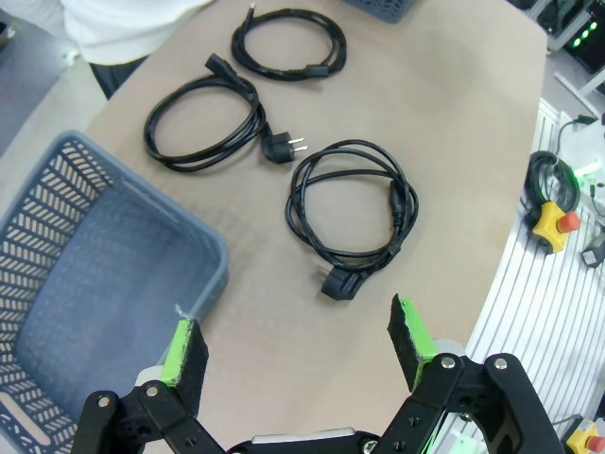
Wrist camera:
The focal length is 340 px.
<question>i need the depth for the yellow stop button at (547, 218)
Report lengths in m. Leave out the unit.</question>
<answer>0.561</answer>
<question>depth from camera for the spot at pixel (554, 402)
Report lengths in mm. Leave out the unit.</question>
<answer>530</answer>
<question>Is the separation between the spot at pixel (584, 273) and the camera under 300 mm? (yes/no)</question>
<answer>no</answer>
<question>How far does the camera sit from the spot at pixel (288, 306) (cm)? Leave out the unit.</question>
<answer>38.6</answer>
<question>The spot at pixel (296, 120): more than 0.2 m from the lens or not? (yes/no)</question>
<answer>yes</answer>
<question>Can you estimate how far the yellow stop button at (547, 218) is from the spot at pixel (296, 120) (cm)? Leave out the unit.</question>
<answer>52.2</answer>
